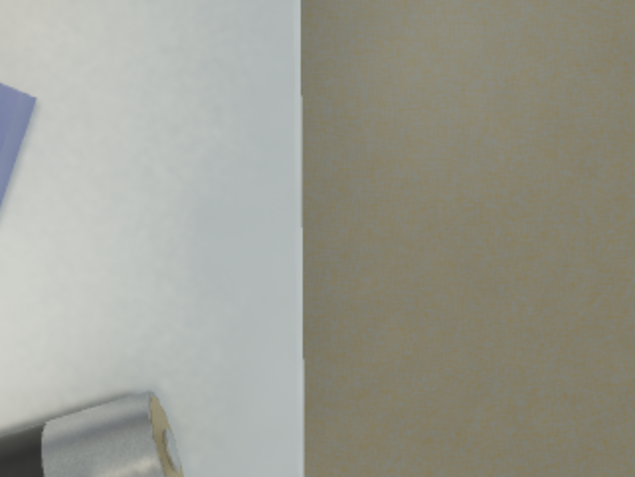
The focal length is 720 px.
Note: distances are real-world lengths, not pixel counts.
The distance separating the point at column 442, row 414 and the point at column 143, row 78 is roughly 1104 millimeters.
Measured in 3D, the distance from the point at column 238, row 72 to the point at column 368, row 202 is 956 millimeters.
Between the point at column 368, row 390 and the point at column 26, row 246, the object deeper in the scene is the point at column 368, row 390.
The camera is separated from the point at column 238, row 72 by 188 millimeters.
